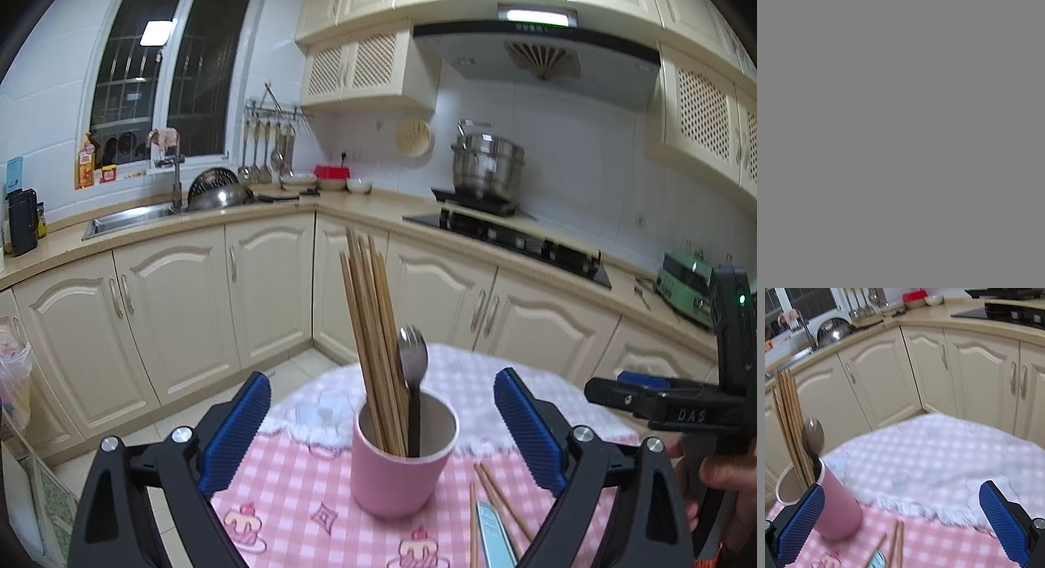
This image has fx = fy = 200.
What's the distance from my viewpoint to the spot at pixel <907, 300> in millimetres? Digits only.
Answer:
1441
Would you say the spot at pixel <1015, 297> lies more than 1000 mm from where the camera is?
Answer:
no
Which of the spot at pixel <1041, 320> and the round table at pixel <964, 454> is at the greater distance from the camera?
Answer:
spot at pixel <1041, 320>
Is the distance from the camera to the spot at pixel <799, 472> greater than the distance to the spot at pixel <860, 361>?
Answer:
no
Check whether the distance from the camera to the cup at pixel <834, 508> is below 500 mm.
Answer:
yes
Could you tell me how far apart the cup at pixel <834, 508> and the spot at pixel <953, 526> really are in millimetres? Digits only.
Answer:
156
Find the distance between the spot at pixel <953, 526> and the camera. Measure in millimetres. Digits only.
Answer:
229
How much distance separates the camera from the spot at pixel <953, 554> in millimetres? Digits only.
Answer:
200
